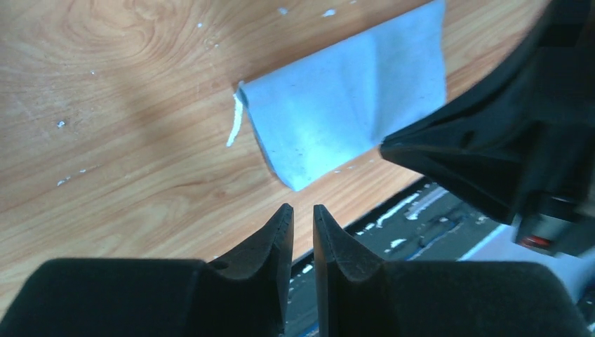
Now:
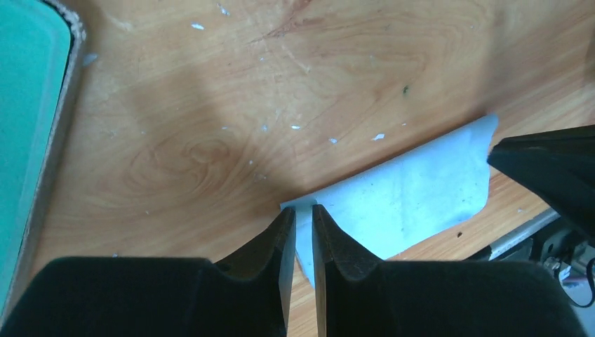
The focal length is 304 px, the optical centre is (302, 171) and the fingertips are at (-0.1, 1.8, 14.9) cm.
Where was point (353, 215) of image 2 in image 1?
[312, 102]
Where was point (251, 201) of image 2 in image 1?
[205, 73]
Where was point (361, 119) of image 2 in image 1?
out of view
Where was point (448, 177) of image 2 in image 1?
[404, 69]
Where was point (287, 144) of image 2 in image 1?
[235, 8]
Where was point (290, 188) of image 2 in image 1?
[244, 62]
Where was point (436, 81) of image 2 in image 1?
out of view
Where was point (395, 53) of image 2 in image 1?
out of view
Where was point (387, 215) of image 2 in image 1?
[348, 104]
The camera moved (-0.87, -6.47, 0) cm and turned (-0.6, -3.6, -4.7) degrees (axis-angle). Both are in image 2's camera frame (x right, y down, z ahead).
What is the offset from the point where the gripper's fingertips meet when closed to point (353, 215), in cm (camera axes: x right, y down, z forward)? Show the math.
In image 1: (312, 102)
Lens distortion: small
Corrected for the turn = (312, 102) rotated by (0.6, 3.6, 4.7) degrees = (337, 100)
Disparity in y = 100 - 215 = -115 px
Pixels from centre = 100 - 171 = -71 px
Depth = (focal length * move down - pixels from centre * move ahead) / disparity = (304 * (-6.47) - (-71) * 0) / (-115) = (-1966.88 - 0) / (-115) = -1966.88 / (-115) = 17.1 cm
Right of the camera = (x - centre x) * depth / focal length = (353 - 302) * 17.1 / 304 = 2.9 cm
Down from the camera = (y - centre y) * depth / focal length = (215 - 171) * 17.1 / 304 = 2.5 cm
From the fingertips = (right, down, depth) - fingertips = (2.9, 2.5, 17.1) - (-0.1, 1.8, 14.9) = (3.0, 0.7, 2.2) cm
Between the fingers? no
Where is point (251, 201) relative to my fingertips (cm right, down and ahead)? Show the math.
In image 1: (205, 73)
Lens distortion: small
Corrected for the turn = (205, 73) rotated by (0.6, 3.6, 4.7) degrees = (234, 64)
Disparity in y = 64 - 201 = -137 px
Pixels from centre = 64 - 171 = -107 px
Depth = (focal length * move down - pixels from centre * move ahead) / disparity = (304 * (-6.47) - (-107) * 0) / (-137) = (-1966.88 - 0) / (-137) = -1966.88 / (-137) = 14.4 cm
Right of the camera = (x - centre x) * depth / focal length = (251 - 302) * 14.4 / 304 = -2.4 cm
Down from the camera = (y - centre y) * depth / focal length = (201 - 171) * 14.4 / 304 = 1.4 cm
From the fingertips = (right, down, depth) - fingertips = (-2.4, 1.4, 14.4) - (-0.1, 1.8, 14.9) = (-2.3, -0.4, -0.5) cm
Between the fingers? maybe
